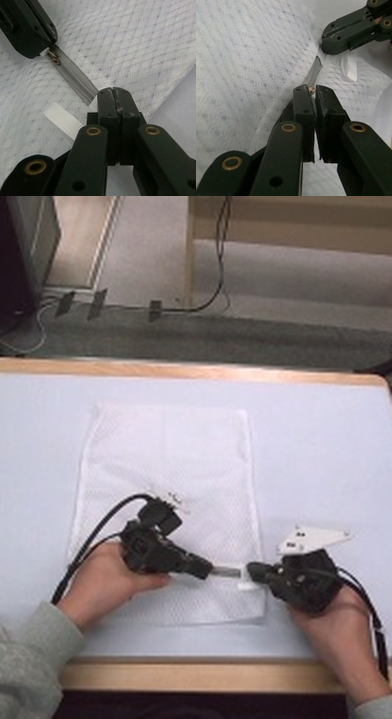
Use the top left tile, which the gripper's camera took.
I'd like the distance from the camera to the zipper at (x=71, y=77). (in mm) Around 128 mm
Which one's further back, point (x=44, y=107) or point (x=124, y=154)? Point (x=44, y=107)
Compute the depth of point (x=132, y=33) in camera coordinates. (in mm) Around 138 mm
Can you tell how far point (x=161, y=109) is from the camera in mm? Around 111 mm
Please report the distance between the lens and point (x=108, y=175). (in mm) Around 98 mm
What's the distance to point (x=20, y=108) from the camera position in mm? Around 124 mm
